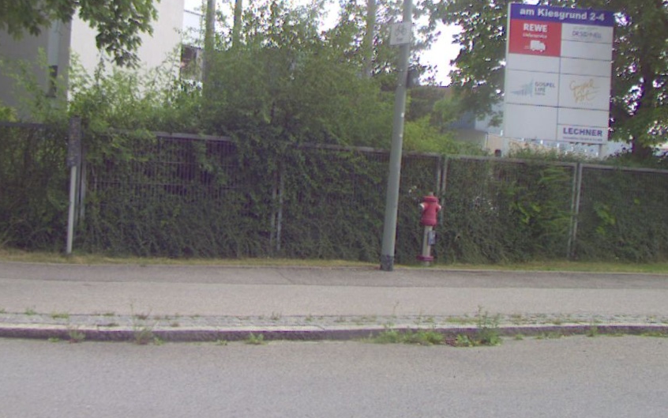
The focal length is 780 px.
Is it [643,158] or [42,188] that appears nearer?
[42,188]

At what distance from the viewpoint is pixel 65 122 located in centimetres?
980

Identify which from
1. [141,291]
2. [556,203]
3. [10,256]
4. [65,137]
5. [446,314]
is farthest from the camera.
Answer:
[556,203]

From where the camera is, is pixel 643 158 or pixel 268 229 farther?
pixel 643 158

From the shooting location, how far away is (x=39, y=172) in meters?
10.8

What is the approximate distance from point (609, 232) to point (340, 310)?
8.59 metres

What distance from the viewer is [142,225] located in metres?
10.3

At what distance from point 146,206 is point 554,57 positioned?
8.52m

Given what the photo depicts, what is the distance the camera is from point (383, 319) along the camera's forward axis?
25.1 feet

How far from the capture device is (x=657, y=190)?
15.8m

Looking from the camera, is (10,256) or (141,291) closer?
(141,291)

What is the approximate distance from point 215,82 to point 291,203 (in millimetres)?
2052

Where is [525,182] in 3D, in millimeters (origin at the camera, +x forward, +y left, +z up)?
(13855, -3126, 435)

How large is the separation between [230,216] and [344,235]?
1902 millimetres

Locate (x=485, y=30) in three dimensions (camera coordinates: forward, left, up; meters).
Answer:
(16.28, -2.92, 3.42)

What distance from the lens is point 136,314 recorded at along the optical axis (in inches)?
267

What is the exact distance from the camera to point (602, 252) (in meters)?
14.6

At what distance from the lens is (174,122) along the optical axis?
1074 centimetres

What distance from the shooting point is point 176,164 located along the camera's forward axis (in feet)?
35.6

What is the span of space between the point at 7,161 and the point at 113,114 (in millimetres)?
1574

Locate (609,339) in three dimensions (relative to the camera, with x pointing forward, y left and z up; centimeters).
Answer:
(814, -260, -120)

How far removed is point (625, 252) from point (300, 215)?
6.78 metres

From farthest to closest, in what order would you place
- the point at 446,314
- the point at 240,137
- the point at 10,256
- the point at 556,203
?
the point at 556,203
the point at 240,137
the point at 10,256
the point at 446,314
